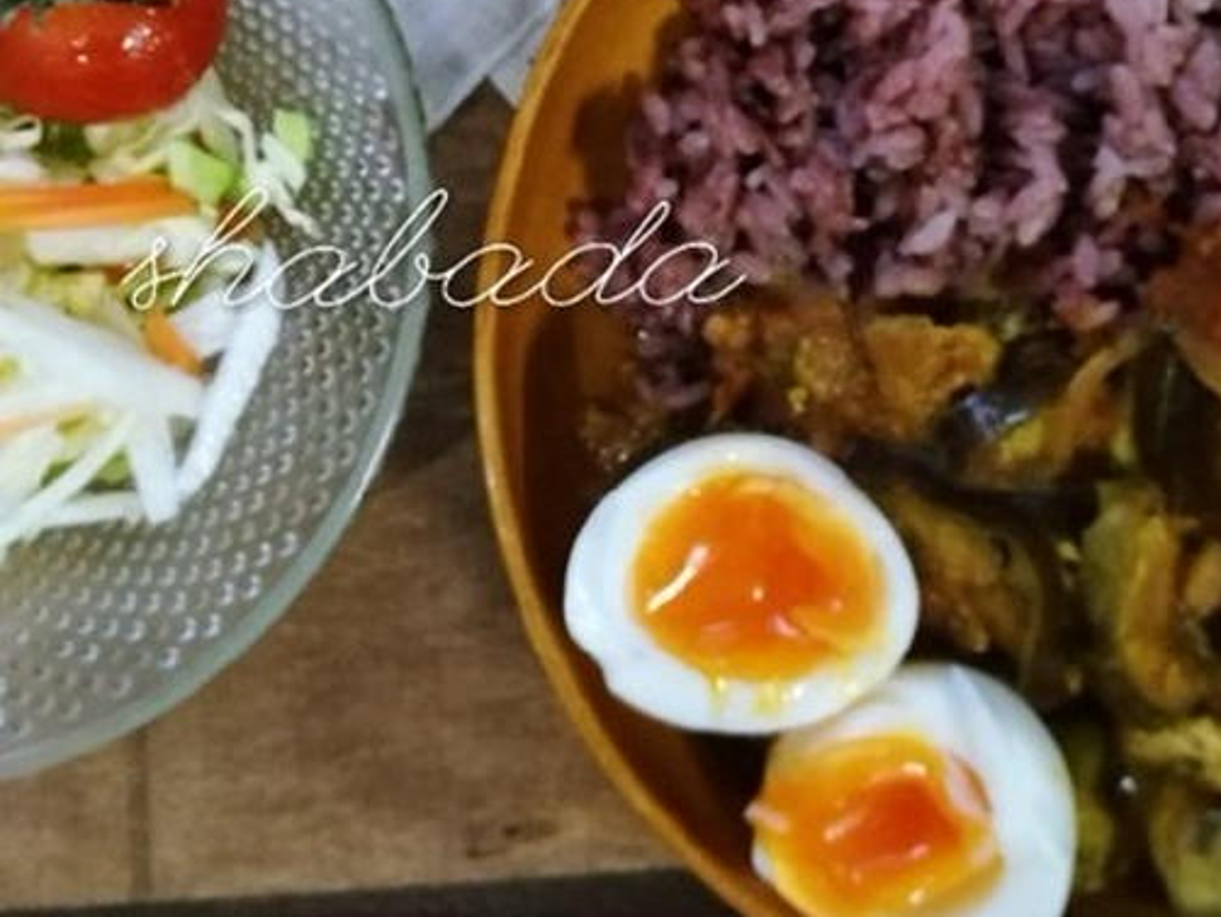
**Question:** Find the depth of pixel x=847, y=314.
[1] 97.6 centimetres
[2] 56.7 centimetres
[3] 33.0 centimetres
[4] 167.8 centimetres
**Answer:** [2] 56.7 centimetres

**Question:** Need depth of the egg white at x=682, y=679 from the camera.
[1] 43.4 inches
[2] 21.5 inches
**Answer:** [2] 21.5 inches

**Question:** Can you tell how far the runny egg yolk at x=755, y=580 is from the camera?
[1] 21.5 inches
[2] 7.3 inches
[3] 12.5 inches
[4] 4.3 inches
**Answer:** [1] 21.5 inches

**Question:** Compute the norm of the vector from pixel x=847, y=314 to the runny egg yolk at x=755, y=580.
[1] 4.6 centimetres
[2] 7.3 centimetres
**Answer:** [1] 4.6 centimetres

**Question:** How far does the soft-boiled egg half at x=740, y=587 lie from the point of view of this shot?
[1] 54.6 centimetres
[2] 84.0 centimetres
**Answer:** [1] 54.6 centimetres

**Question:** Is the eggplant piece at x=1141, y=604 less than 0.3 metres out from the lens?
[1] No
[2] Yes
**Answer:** [1] No

